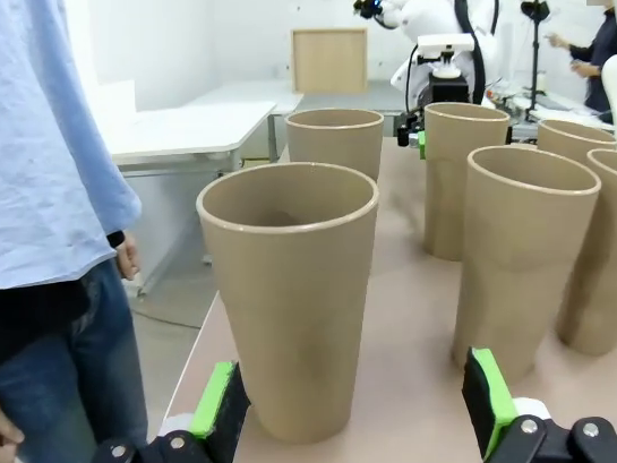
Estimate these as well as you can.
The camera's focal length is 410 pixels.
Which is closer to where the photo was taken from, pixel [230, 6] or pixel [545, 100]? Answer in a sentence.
Comparing how far pixel [230, 6] and pixel [545, 100] are from the camera, the nearer is pixel [545, 100].
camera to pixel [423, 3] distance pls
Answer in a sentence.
The z-distance from the camera to pixel [423, 3] is 58 centimeters.
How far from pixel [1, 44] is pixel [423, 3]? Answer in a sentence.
The estimated distance from pixel [1, 44] to pixel [423, 3] is 60 centimeters.
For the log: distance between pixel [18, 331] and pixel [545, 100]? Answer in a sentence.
Pixel [545, 100] lies at a distance from pixel [18, 331] of about 264 centimeters.
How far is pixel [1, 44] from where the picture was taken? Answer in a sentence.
The estimated depth of pixel [1, 44] from the camera is 28 centimeters.
